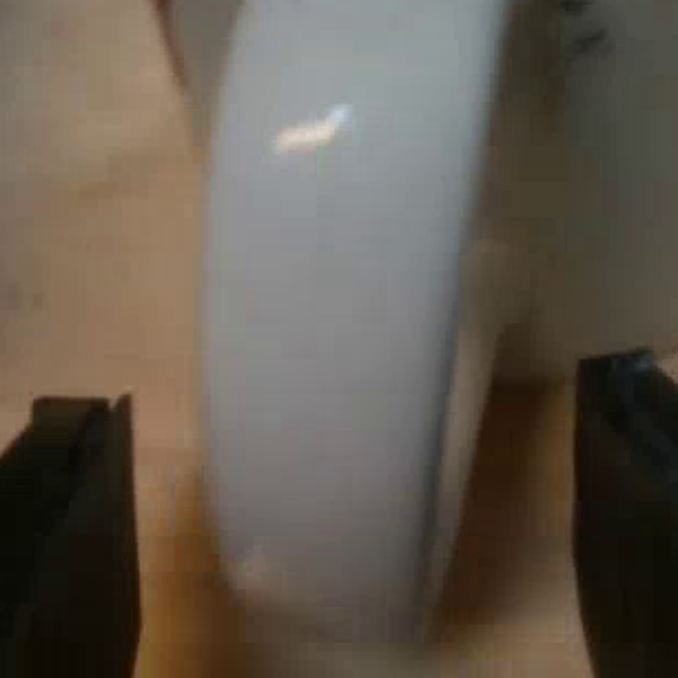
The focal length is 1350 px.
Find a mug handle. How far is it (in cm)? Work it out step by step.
Pixel: (344, 368)
Endpoints: (209, 196), (468, 230)
Apparent size = √((468 − 209)² + (230 − 196)²) = 261 px
Physical size ≈ 1.6 cm
Depth = focal length × physical size ÷ apparent size = 1350 × 1.6 ÷ 261 = 8.3 cm
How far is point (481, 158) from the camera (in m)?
0.08
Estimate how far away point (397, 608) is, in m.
0.09
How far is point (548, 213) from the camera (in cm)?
12.6
